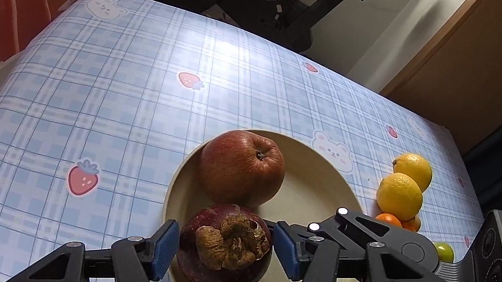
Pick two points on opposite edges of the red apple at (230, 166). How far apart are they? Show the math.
Physical span ~ 6.3 cm
Opposite edges: (198, 160), (284, 177)
Span in the image = sqrt((284 - 198)**2 + (177 - 160)**2) = 88 px
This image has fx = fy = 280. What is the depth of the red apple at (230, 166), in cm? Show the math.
Distance from the camera = focal length * physical span / span in the image = 280 * 6.3 / 88 = 20.0 cm
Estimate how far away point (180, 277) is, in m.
0.155
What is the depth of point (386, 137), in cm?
40.2
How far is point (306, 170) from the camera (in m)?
0.267
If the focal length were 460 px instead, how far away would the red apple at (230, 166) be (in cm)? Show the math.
Distance from the camera = focal length * physical span / span in the image = 460 * 6.3 / 88 = 32.9 cm
